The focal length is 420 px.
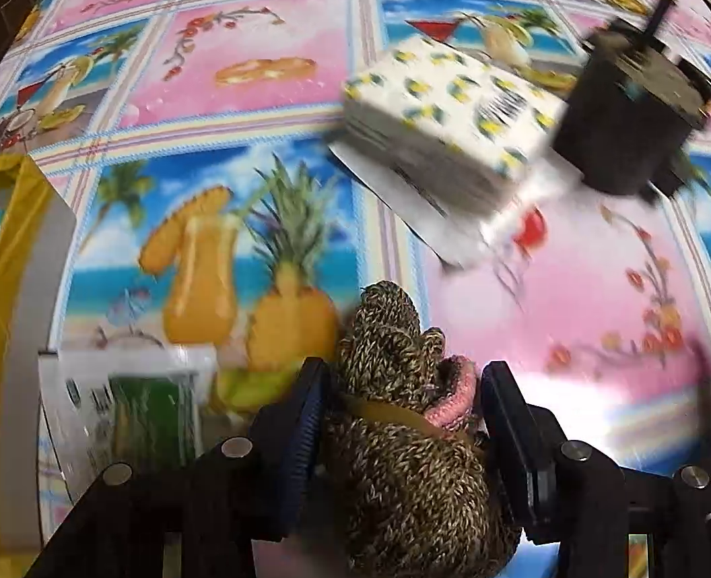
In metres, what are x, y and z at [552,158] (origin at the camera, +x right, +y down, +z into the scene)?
(0.083, -0.056, 0.157)

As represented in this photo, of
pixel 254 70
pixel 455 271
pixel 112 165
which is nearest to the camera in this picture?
pixel 455 271

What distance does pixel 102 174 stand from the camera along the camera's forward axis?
6.56 inches

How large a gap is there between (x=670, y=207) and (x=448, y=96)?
0.414ft

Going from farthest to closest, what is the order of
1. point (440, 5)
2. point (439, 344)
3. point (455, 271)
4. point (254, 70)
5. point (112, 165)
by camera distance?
point (440, 5)
point (254, 70)
point (112, 165)
point (455, 271)
point (439, 344)

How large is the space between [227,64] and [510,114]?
0.508 feet

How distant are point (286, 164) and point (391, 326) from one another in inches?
3.43

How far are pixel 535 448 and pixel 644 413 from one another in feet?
0.270

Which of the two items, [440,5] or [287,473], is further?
[440,5]

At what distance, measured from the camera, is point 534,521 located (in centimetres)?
6.5

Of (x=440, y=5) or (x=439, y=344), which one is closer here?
(x=439, y=344)

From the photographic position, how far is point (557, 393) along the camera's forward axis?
0.124 metres

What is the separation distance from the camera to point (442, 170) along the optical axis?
5.33 inches

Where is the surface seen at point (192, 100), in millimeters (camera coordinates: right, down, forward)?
(-85, -93, 183)

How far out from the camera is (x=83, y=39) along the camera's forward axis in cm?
22.2

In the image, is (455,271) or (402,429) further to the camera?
(455,271)

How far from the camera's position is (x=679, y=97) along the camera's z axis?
0.110 metres

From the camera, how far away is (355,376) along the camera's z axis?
10.6 centimetres

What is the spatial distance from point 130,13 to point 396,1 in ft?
0.657

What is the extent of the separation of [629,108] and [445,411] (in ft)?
0.413

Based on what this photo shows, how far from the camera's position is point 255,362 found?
0.431 ft

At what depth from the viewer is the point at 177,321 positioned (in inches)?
5.41

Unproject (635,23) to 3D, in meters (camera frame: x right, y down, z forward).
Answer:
(0.228, -0.223, 0.235)
